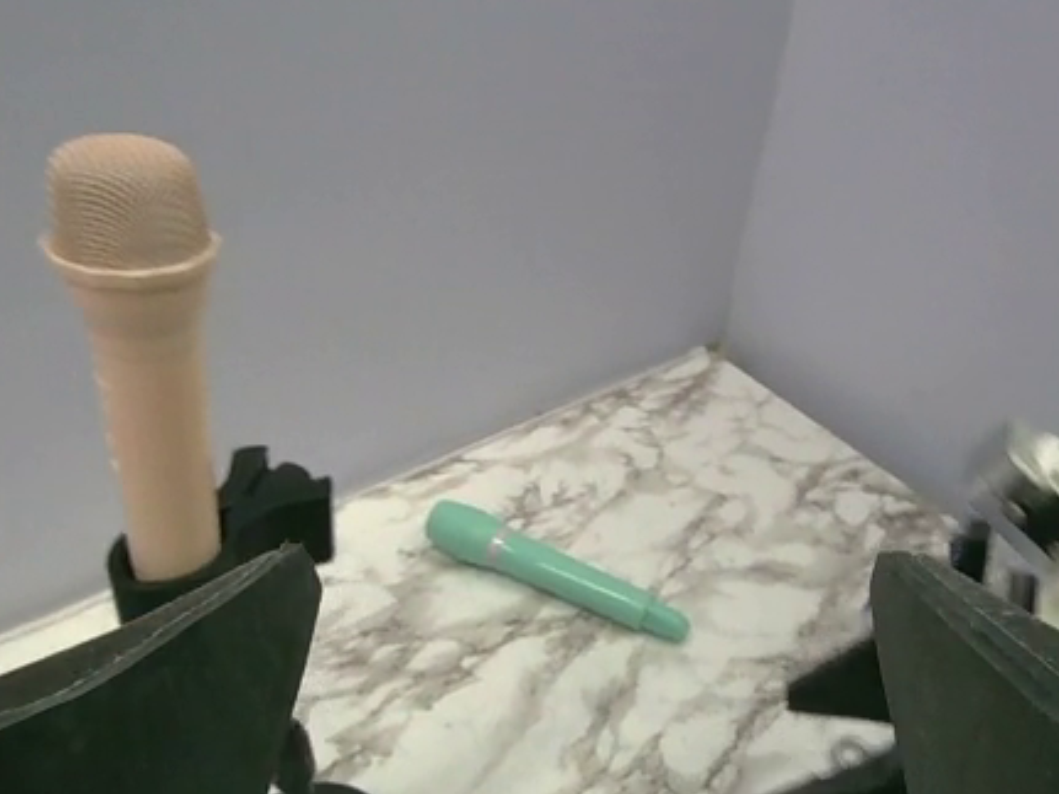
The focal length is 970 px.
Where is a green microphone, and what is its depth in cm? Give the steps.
Pixel: (463, 532)
Endpoints: (428, 515), (682, 638)
Size in pixels = √((682 - 428)² + (638 - 515)²) = 282 px
Real size ≈ 23.4 cm
Depth = focal length · real size / size in pixels = 970 · 23.4 / 282 = 80.5 cm
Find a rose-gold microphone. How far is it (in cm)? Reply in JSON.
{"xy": [128, 242], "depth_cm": 28.8}
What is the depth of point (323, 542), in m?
0.429
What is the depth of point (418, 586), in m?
0.793
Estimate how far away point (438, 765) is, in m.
0.670
